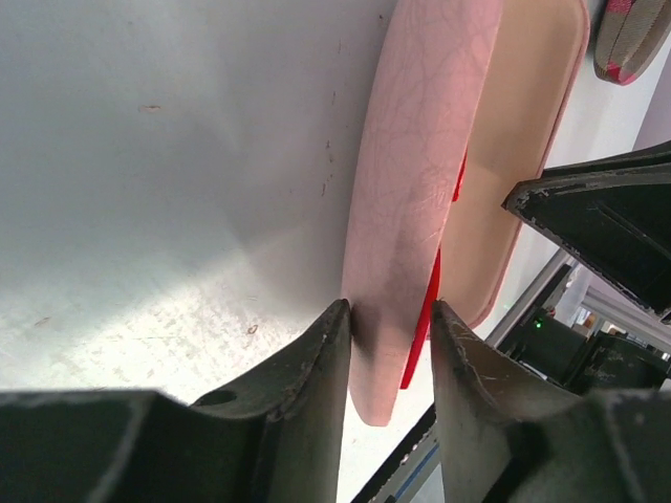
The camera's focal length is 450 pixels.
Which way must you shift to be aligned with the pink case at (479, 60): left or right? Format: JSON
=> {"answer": "right"}
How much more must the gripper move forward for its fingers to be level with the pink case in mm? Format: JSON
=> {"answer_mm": 22}
